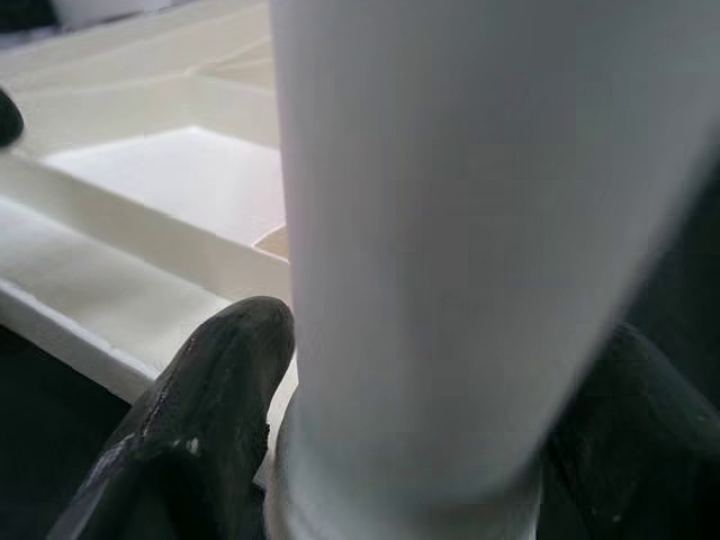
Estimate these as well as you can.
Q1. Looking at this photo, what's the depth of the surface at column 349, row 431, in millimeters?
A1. The distance between the lens and the surface at column 349, row 431 is 61 mm.

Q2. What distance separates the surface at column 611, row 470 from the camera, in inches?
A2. The surface at column 611, row 470 lies at roughly 2.4 in from the camera.

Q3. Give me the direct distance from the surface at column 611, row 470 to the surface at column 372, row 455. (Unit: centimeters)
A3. The distance from the surface at column 611, row 470 to the surface at column 372, row 455 is 3.3 cm.

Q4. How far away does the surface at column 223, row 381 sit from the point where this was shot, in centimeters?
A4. The surface at column 223, row 381 sits 6.4 cm from the camera.

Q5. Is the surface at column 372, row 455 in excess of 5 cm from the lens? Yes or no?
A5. yes

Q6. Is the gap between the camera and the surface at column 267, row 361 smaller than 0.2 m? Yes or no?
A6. yes

